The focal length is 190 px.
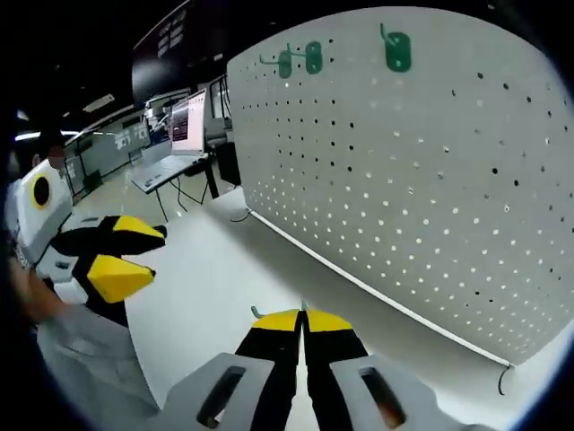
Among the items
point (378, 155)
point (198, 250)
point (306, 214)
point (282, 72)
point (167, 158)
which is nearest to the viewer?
point (378, 155)

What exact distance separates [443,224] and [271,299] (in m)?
0.254

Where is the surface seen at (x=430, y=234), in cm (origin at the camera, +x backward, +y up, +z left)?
(-16.6, -1.5, -14.0)

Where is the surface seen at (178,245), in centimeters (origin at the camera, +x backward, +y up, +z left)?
(-38.2, -5.9, 28.1)

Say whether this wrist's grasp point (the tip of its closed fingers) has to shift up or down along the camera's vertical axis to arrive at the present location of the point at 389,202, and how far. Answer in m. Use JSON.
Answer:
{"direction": "up", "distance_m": 0.075}

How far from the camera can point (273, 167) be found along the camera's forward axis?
12.66 inches

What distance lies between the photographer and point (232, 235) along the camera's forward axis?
406 mm

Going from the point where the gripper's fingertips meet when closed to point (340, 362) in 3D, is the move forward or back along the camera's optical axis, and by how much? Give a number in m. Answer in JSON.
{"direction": "back", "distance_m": 0.075}

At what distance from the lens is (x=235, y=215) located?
1.559ft

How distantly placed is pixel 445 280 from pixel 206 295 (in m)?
0.351

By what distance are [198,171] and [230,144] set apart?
129.3 cm

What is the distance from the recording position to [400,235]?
197 millimetres

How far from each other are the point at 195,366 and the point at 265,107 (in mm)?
404

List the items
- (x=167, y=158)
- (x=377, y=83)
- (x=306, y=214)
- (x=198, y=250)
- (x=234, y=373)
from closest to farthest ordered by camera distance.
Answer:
1. (x=234, y=373)
2. (x=377, y=83)
3. (x=306, y=214)
4. (x=198, y=250)
5. (x=167, y=158)

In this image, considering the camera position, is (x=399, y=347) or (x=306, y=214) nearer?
(x=399, y=347)

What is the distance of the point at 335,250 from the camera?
0.295 meters

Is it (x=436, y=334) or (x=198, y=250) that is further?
(x=198, y=250)

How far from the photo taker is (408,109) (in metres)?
0.129

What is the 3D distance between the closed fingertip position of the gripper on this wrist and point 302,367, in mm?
139

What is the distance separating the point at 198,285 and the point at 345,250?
0.261 metres

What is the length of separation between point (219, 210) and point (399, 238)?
45.5cm

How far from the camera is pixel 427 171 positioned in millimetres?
143

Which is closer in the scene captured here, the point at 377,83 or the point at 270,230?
the point at 377,83

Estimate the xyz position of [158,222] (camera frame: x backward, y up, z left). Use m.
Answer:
(-1.969, -0.018, 1.808)

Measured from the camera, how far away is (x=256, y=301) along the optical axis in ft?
0.890

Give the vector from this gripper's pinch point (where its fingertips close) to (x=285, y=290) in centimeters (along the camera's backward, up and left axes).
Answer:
(-16.0, -5.6, 3.1)

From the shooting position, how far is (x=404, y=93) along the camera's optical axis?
0.404ft
